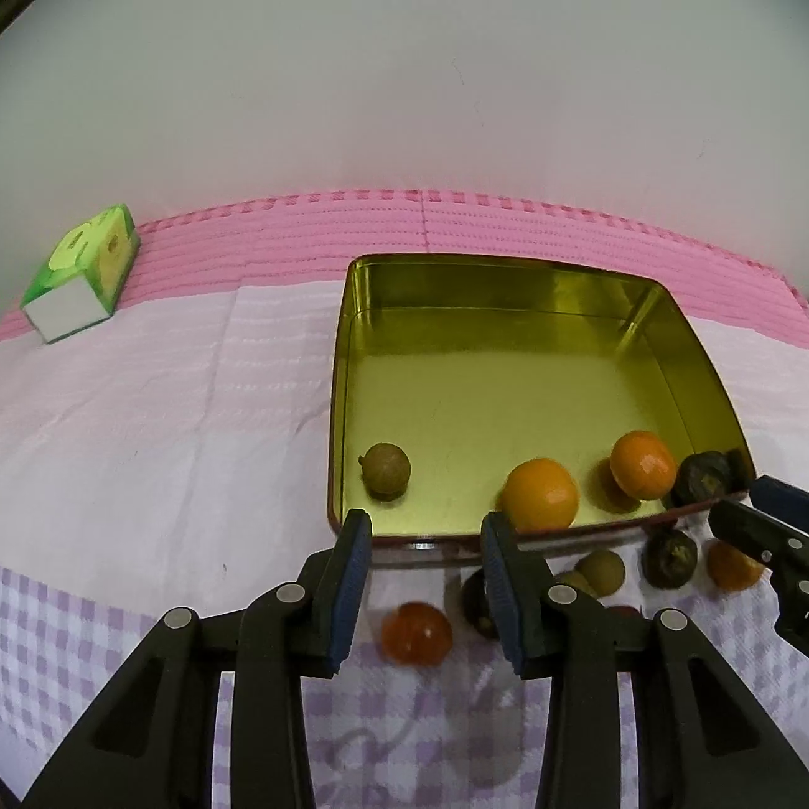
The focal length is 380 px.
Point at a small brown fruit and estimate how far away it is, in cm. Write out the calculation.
Pixel: (386, 470)
Opposite edges: (362, 476), (411, 467)
Size in the image = sqrt((411 - 362)^2 + (476 - 467)^2) = 50 px
Real size: about 2.5 cm
Depth = focal length * real size / size in the image = 380 * 2.5 / 50 = 19.0 cm
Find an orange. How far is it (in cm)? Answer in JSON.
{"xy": [734, 565], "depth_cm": 16.0}
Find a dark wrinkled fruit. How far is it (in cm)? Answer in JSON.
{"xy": [706, 478], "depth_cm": 18.5}
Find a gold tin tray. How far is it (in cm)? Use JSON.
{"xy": [340, 399], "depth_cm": 18.5}
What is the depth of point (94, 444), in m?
0.20
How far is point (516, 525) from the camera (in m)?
0.17
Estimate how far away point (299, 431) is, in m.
0.21
